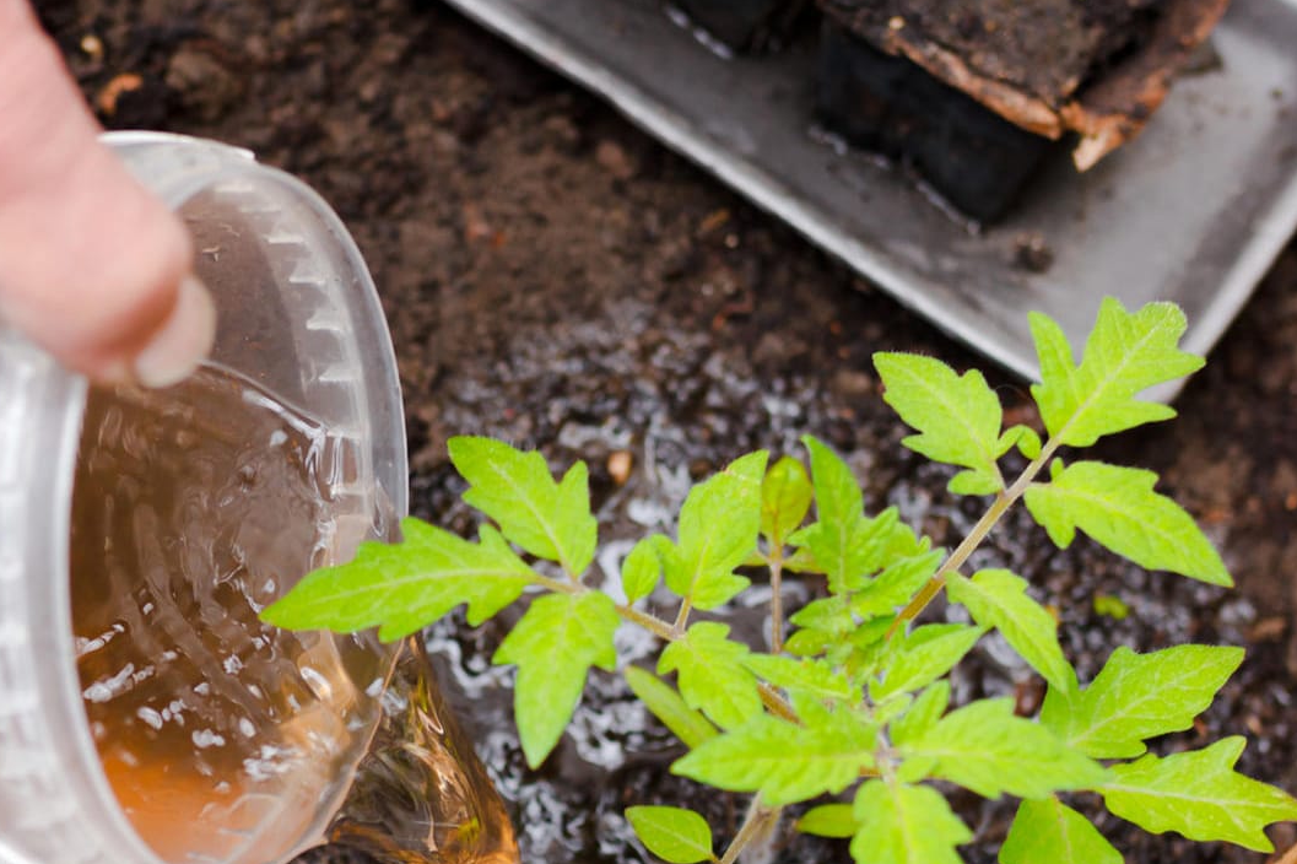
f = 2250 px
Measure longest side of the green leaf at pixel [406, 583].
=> 3.9 centimetres or so.
